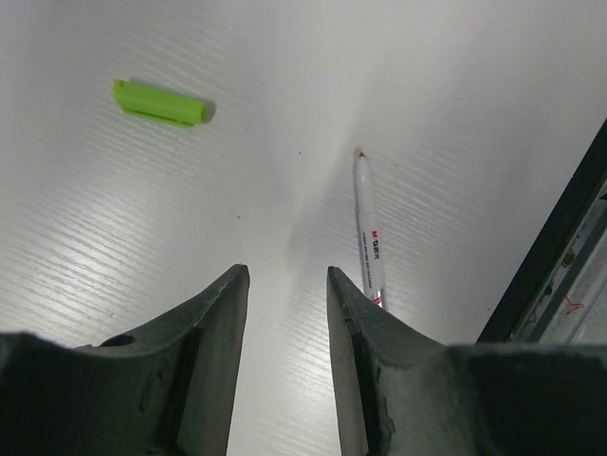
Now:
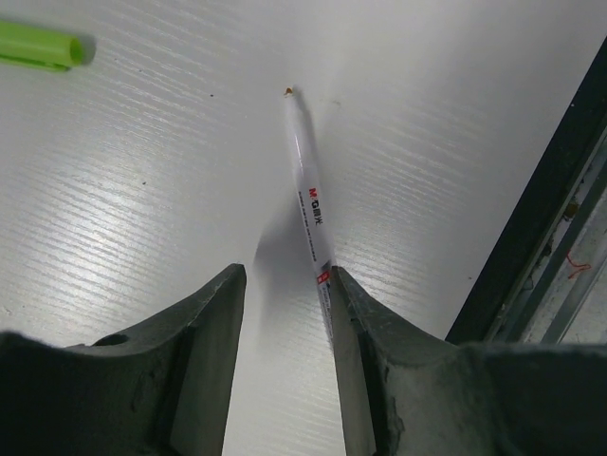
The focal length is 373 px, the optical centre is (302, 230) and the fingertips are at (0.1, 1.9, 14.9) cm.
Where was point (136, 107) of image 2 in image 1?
[240, 158]
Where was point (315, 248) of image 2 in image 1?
[372, 278]
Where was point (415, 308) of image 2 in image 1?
[442, 330]
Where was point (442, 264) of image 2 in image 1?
[465, 296]
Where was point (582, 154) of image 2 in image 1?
[579, 215]
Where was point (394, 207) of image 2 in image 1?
[432, 248]
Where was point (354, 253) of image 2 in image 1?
[399, 283]
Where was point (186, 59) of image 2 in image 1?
[283, 123]
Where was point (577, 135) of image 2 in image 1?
[575, 200]
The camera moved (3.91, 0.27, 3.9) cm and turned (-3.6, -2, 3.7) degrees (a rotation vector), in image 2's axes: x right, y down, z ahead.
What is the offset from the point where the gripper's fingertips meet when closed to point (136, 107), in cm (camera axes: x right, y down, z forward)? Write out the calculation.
In image 1: (240, 158)
Lens distortion: small
Corrected for the turn = (240, 158) rotated by (3.6, 2, -3.7) degrees = (247, 138)
Disparity in x = 247 - 136 = 111 px
Pixels from centre = 247 - 302 = -55 px
Depth = (focal length * move right - pixels from centre * move ahead) / disparity = (373 * 3.91 - (-55) * 3.9) / 111 = (1458.43 - (-214.5)) / 111 = 1672.93 / 111 = 15.1 cm
Right of the camera = (x - centre x) * depth / focal length = (136 - 302) * 15.1 / 373 = -6.7 cm
Down from the camera = (y - centre y) * depth / focal length = (107 - 230) * 15.1 / 373 = -5.0 cm
From the fingertips = (right, down, depth) - fingertips = (-6.7, -5.0, 15.1) - (0.1, 1.9, 14.9) = (-6.8, -6.9, 0.2) cm
Between the fingers? no
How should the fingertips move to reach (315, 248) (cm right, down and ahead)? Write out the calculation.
In image 1: (372, 278)
Lens distortion: small
Corrected for the turn = (372, 278) rotated by (3.6, 2, -3.7) degrees = (387, 250)
Disparity in x = 387 - 315 = 72 px
Pixels from centre = 387 - 302 = 85 px
Depth = (focal length * move right - pixels from centre * move ahead) / disparity = (373 * 3.91 - 85 * 3.9) / 72 = (1458.43 - 331.5) / 72 = 1126.93 / 72 = 15.7 cm
Right of the camera = (x - centre x) * depth / focal length = (315 - 302) * 15.7 / 373 = 0.5 cm
Down from the camera = (y - centre y) * depth / focal length = (248 - 230) * 15.7 / 373 = 0.8 cm
From the fingertips = (right, down, depth) - fingertips = (0.5, 0.8, 15.7) - (0.1, 1.9, 14.9) = (0.4, -1.1, 0.8) cm
Between the fingers? maybe
